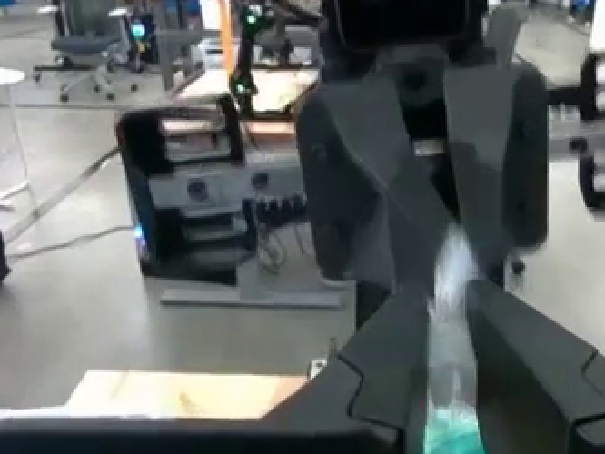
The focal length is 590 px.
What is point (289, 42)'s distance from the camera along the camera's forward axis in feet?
9.711

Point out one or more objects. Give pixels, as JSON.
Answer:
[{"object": "green bandage", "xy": [449, 445]}]

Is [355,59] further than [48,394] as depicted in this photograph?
No

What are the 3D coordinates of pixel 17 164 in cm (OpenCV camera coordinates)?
(-173.5, -39.5, 392.1)

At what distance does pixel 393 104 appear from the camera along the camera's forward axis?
0.539 feet

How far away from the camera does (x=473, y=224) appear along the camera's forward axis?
131mm

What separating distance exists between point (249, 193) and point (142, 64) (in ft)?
17.725

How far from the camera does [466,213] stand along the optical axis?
135 mm

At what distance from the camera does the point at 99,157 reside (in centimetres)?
400.2

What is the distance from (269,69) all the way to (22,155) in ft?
6.822

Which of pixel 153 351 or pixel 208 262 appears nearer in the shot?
pixel 208 262

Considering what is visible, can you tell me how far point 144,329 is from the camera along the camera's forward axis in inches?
92.50

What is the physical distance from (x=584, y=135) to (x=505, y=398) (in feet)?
0.423

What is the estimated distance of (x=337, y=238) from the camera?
0.176 meters

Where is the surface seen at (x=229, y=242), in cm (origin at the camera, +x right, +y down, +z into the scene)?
(-2.3, 0.5, 20.3)

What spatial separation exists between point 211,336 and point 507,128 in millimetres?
2213

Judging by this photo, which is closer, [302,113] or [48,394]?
[302,113]

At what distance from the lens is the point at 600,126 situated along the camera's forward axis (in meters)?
0.177
